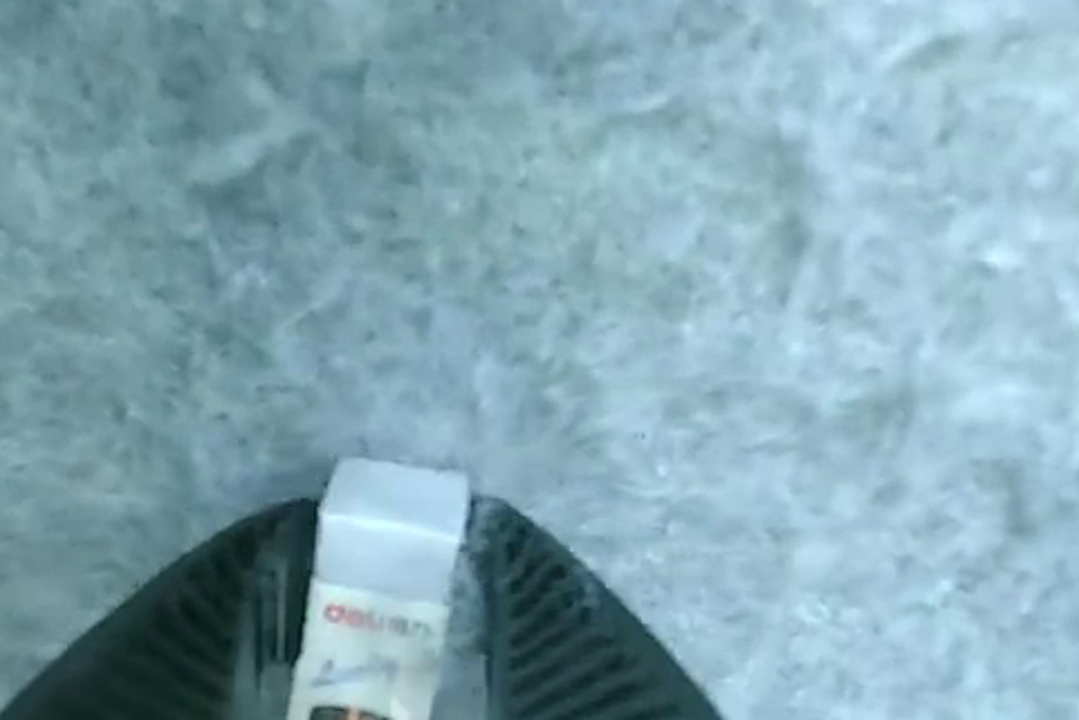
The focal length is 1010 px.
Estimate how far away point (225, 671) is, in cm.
9.7
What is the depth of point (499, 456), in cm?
12.0
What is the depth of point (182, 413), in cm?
12.1
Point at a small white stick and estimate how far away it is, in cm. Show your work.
Pixel: (384, 631)
Endpoints: (298, 662), (437, 686)
Apparent span = sqrt((437 - 298)**2 + (686 - 662)**2) = 141 px
Real span ~ 1.5 cm
Depth = focal length * real span / apparent span = 1010 * 1.5 / 141 = 10.7 cm
